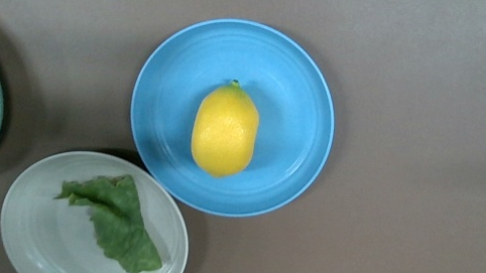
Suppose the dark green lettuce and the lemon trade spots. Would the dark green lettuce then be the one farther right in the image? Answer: yes
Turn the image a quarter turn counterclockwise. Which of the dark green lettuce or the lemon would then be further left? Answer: the lemon
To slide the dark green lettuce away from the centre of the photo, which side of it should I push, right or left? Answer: right
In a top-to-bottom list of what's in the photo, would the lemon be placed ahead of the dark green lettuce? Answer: yes
